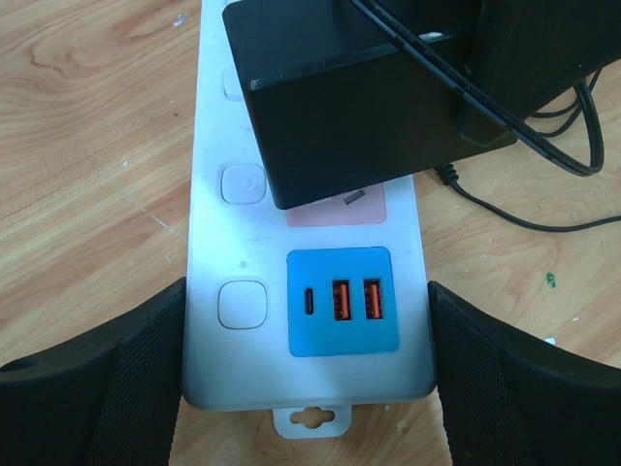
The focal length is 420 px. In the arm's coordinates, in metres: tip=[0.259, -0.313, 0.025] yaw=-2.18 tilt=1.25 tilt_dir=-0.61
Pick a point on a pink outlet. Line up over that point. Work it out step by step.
Pink outlet: pixel (365, 206)
Where the gripper would land: (314, 289)
Offset right in the picture ≈ 0.017 m
Offset up in the picture ≈ 0.025 m
Picture right, in the arm's axes = (cos(yaw), sin(yaw)) = (cos(-2.18), sin(-2.18)) = (-0.572, -0.820)
Picture up, in the arm's axes = (-sin(yaw), cos(yaw)) = (0.820, -0.572)
Move = offset right · picture right + offset up · picture up = 0.017 · (-0.572, -0.820) + 0.025 · (0.820, -0.572) = (0.011, -0.028) m
Target = tip + move = (0.259, -0.313) + (0.011, -0.028) = (0.270, -0.341) m
Distance to move = √(0.011² + (-0.028)²) = 0.030 m
Already lined up (within 0.02 m)? 0.030 ≥ 0.02, so no
